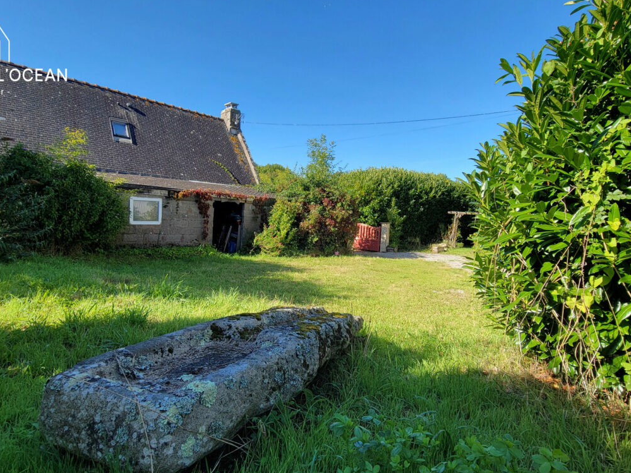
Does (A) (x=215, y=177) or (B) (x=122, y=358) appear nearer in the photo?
(B) (x=122, y=358)

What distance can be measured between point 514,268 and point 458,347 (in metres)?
1.31

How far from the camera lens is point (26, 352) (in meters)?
2.93

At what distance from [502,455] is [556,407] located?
1268 mm

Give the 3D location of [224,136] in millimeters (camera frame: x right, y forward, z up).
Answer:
(-5075, 19102, 5595)

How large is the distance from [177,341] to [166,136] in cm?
1636

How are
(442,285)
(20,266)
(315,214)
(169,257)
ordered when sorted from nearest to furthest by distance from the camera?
(20,266) < (442,285) < (169,257) < (315,214)

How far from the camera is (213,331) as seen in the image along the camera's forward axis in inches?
109

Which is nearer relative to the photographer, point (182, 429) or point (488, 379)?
point (182, 429)

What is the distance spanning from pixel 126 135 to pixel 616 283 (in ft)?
56.4

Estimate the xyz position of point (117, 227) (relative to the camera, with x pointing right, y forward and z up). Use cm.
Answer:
(-566, 981, 26)

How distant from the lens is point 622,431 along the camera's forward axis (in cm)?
209

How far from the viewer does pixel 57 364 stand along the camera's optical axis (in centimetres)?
276

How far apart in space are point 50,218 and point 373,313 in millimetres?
8180

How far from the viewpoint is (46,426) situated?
1627 millimetres

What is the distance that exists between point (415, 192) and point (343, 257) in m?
7.15

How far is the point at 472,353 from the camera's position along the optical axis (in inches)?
139

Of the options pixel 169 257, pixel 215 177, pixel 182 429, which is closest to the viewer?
pixel 182 429

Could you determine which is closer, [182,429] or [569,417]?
[182,429]

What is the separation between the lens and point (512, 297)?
2.85 meters

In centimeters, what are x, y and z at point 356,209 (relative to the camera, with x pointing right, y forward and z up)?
(179, 1469, 118)

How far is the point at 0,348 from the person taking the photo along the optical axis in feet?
9.62

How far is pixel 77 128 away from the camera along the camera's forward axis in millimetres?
13927
